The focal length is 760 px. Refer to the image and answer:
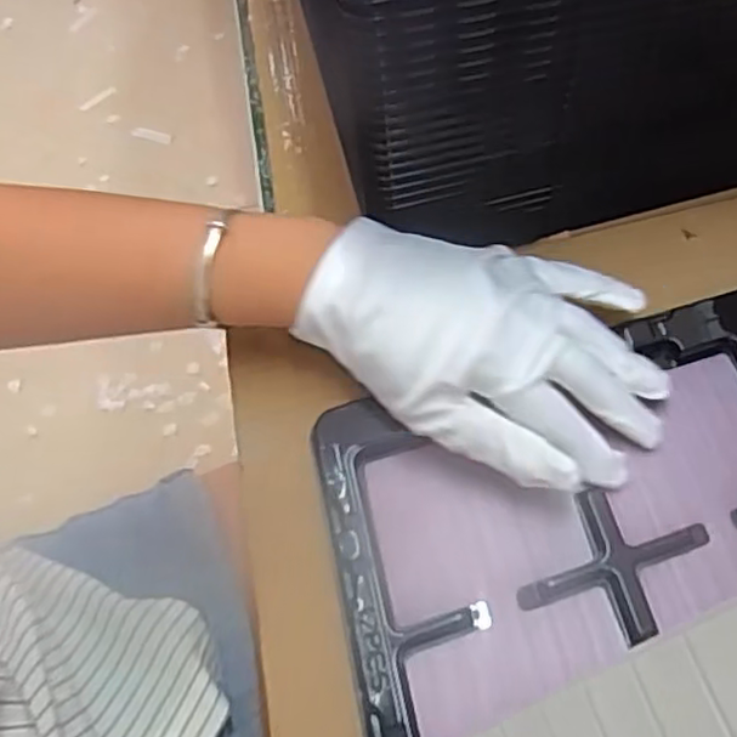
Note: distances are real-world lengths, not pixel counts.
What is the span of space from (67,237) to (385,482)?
182mm

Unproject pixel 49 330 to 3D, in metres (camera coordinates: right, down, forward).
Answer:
(-0.145, -0.023, 0.399)

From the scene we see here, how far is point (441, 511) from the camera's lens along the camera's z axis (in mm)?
372

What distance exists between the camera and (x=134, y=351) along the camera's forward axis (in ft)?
4.152

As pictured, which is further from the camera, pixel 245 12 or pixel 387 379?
pixel 245 12

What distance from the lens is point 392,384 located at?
1.159 ft

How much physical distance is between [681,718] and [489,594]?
0.211m

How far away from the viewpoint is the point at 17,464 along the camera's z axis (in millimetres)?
1248

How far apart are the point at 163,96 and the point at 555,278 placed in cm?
143.7

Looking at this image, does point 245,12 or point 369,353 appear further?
point 245,12

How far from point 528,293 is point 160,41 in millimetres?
1453

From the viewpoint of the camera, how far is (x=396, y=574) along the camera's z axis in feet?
1.193

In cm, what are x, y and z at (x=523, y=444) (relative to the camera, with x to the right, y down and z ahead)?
(7.0, 3.2, 34.1)

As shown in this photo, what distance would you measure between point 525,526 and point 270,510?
118 millimetres

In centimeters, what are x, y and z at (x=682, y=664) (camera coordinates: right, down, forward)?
(5.8, 5.2, 14.3)

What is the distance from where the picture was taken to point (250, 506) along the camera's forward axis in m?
0.387

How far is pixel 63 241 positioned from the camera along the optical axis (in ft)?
1.216

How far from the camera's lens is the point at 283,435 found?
402 mm

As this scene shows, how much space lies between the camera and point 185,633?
48.9 centimetres

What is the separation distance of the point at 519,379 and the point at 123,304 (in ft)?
0.612
